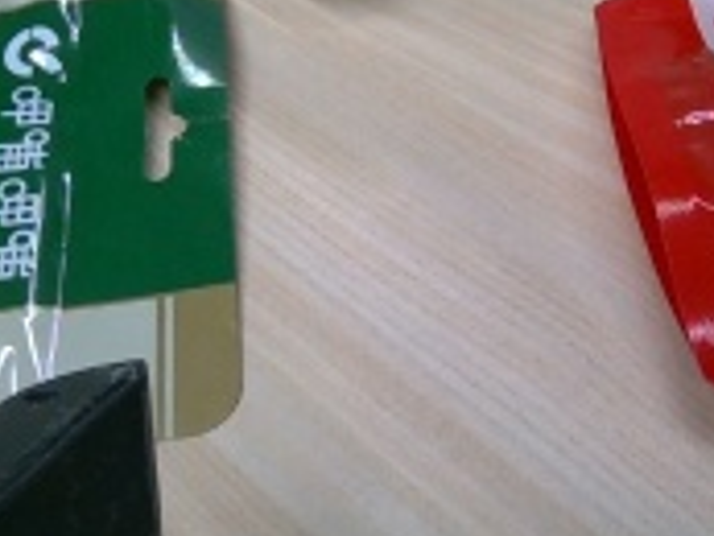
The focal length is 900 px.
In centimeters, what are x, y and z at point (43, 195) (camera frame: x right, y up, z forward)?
(-5.6, 1.3, 17.5)

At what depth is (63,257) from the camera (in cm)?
16.7

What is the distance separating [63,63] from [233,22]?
0.035m

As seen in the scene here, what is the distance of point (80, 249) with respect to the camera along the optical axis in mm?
168

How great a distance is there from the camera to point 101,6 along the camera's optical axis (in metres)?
0.199

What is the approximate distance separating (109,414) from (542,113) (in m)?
0.118

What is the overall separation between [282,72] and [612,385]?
0.315ft

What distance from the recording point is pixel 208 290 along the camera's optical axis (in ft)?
0.528

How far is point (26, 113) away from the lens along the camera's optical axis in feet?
0.613

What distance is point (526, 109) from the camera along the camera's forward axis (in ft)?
0.575

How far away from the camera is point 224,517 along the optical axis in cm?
13.7

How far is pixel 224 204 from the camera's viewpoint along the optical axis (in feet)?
0.561

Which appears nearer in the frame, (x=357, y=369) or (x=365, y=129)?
(x=357, y=369)

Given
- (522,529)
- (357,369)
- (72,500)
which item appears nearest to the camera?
(72,500)

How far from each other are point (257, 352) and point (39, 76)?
7.9 cm

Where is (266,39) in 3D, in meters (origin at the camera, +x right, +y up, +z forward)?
(-0.018, 0.048, 0.197)

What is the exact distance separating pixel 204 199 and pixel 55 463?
104 millimetres

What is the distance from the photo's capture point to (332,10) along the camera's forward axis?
7.86 inches

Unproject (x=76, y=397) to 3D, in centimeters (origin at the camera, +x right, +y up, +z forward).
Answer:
(-2.4, -1.1, 8.1)

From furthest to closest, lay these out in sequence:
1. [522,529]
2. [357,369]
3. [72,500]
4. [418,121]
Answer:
[418,121] > [357,369] > [522,529] > [72,500]

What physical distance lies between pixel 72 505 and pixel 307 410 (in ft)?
0.238

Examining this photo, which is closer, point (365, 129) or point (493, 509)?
point (493, 509)

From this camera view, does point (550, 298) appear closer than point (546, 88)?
Yes
